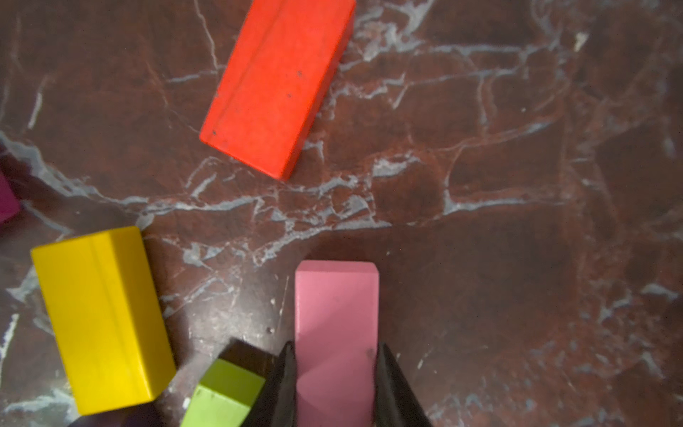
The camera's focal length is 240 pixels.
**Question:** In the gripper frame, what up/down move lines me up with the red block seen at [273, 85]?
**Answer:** up 8.8 cm

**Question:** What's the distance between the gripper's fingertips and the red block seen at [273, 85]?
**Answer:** 9.3 cm

